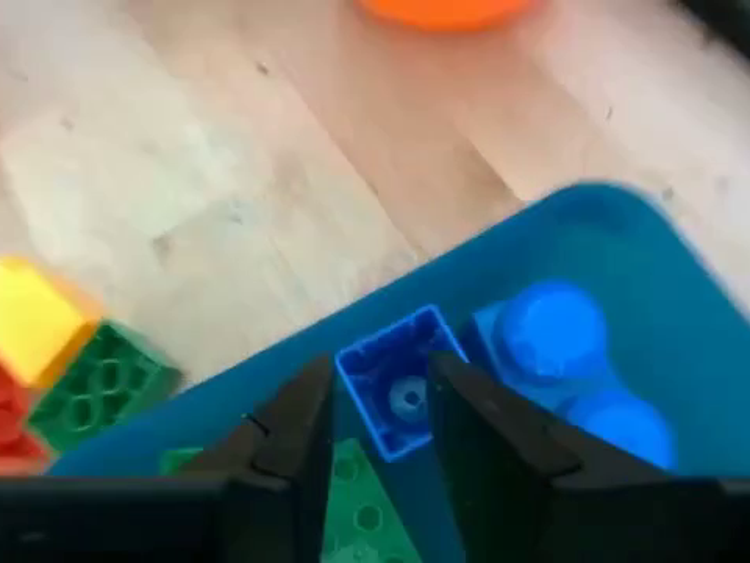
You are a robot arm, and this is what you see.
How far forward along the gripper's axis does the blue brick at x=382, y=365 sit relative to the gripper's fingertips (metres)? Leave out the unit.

0.029

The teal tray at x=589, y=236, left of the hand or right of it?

right

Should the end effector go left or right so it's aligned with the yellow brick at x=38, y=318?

left

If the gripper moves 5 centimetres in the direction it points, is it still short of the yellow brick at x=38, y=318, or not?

yes

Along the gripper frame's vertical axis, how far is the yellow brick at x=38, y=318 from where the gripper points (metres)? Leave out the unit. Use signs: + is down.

0.020

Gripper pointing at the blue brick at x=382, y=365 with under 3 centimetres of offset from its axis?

yes

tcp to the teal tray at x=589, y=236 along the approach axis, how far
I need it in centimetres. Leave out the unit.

4.6

